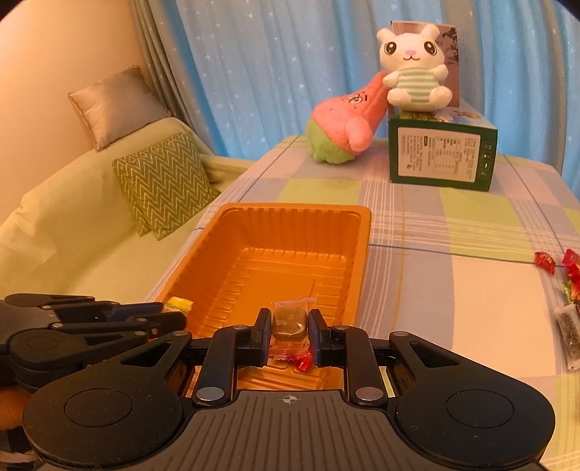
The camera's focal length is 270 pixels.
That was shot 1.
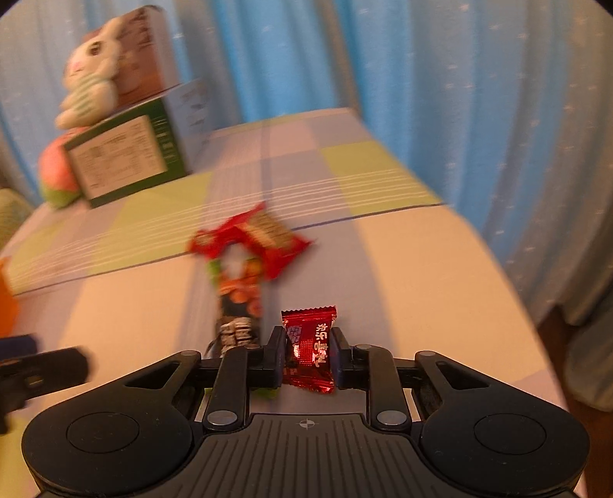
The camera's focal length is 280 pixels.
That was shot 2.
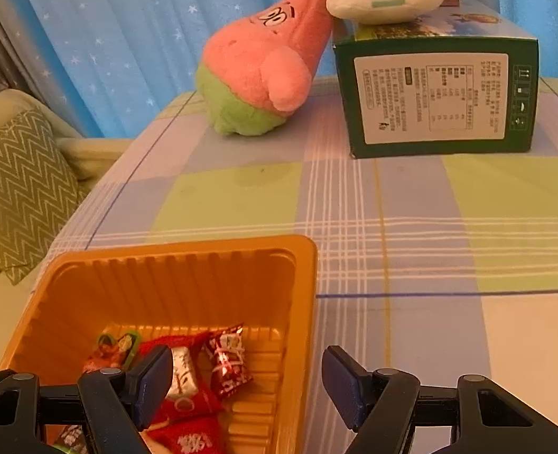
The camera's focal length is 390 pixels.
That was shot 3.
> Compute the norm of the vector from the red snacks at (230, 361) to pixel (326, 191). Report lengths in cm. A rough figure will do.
About 20 cm
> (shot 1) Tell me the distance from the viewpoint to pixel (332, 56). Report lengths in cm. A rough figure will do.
About 69 cm
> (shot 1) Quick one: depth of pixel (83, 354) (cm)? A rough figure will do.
About 10 cm
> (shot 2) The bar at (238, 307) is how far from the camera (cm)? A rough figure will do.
About 16 cm
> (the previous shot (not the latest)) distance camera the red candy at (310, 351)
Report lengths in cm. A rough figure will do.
About 13 cm
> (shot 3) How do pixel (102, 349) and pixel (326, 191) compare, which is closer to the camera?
Pixel (102, 349)
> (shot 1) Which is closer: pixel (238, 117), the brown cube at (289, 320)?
The brown cube at (289, 320)
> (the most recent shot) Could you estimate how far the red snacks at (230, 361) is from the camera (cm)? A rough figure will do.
About 25 cm
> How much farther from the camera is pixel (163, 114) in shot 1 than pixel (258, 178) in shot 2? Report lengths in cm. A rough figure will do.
87 cm
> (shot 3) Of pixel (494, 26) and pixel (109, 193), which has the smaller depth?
Pixel (494, 26)
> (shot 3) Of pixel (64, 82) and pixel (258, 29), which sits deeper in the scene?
Pixel (64, 82)
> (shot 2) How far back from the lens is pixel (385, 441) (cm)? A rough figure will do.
About 5 cm
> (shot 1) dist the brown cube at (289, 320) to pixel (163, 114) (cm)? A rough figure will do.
About 148 cm
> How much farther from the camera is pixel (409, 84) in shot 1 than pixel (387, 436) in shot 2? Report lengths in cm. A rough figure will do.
32 cm
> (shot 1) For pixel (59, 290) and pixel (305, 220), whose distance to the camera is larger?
Pixel (59, 290)
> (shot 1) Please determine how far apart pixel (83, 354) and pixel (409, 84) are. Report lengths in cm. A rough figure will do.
About 53 cm
